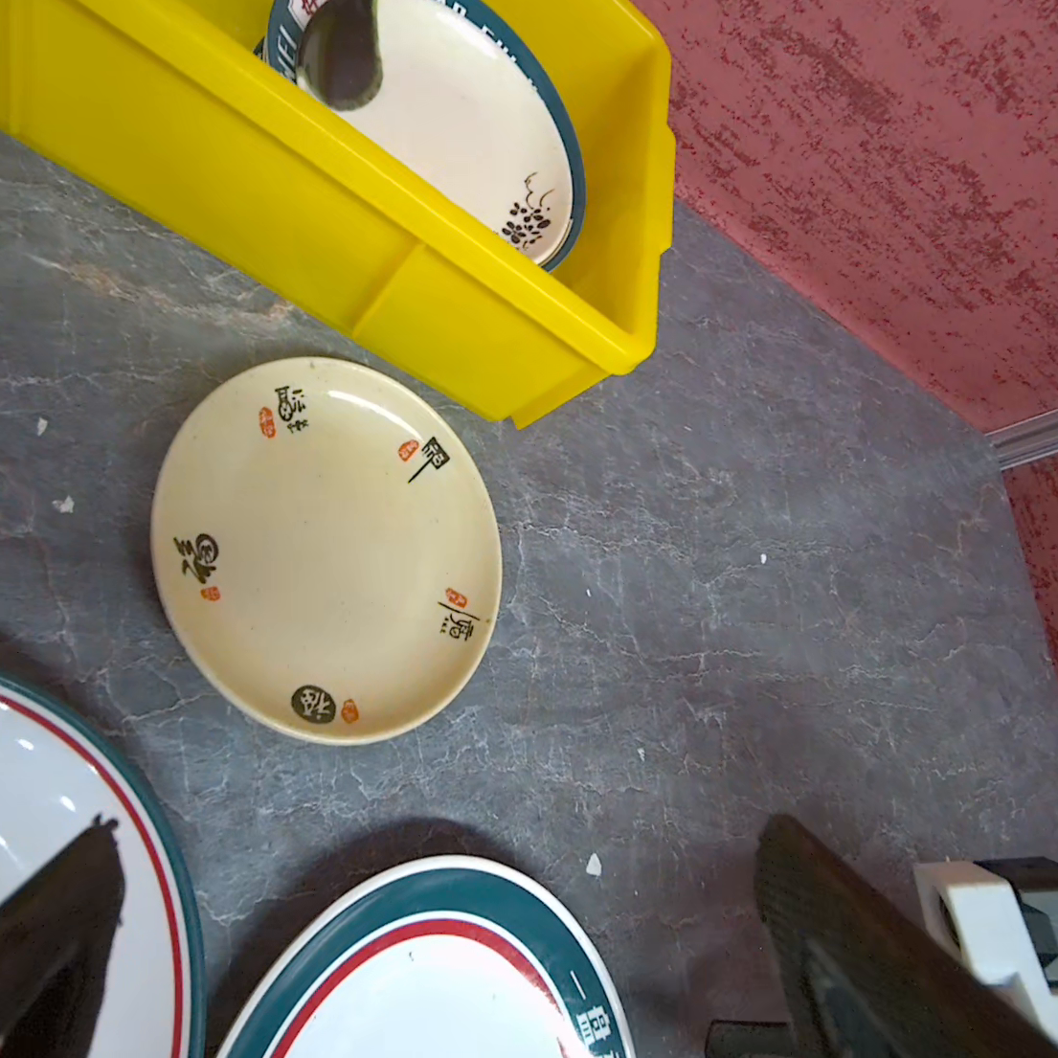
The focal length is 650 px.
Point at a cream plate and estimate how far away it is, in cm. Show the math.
Position in the image: (327, 557)
Opposite edges: (326, 358), (326, 742)
Span in the image = 742 - 358 = 384 px
True span ≈ 14.9 cm
Depth = focal length * true span / span in the image = 650 * 14.9 / 384 = 25.2 cm
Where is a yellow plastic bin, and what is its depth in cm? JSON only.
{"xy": [85, 27], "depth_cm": 21.0}
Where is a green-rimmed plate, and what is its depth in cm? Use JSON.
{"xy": [449, 964], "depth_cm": 24.4}
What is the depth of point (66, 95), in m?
0.24
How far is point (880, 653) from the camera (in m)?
0.48
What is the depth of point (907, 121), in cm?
49.5
